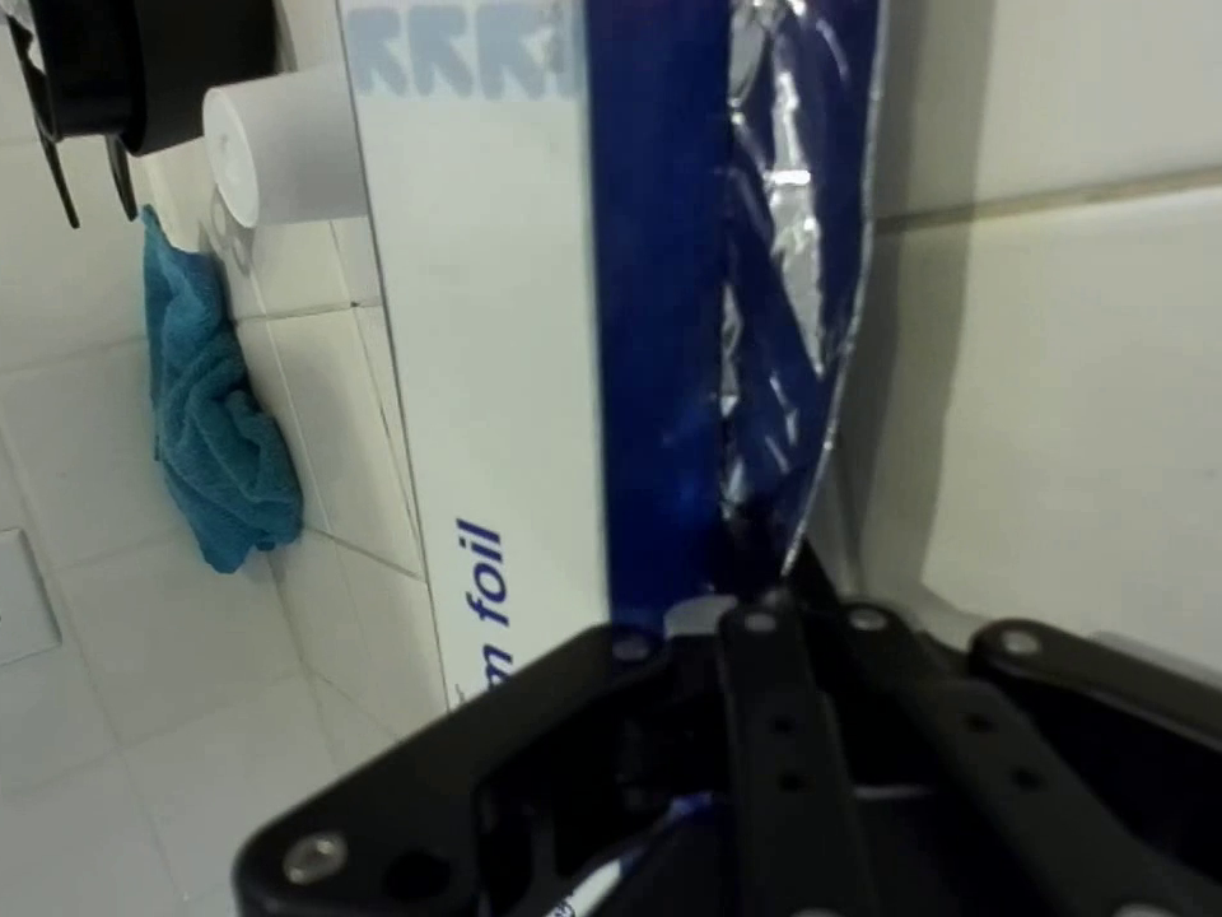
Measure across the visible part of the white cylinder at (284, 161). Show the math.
True span ~ 3.9 cm
Endpoints: (268, 78), (296, 223)
Span in pixels = sqrt((296 - 268)**2 + (223 - 78)**2) = 148 px
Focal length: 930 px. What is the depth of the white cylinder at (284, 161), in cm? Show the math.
Distance = focal length * true span / span in pixels = 930 * 3.9 / 148 = 24.5 cm
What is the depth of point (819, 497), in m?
0.18
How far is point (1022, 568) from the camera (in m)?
0.15
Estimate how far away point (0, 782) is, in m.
0.53
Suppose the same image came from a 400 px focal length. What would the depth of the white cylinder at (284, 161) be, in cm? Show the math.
Distance = focal length * true span / span in pixels = 400 * 3.9 / 148 = 10.5 cm
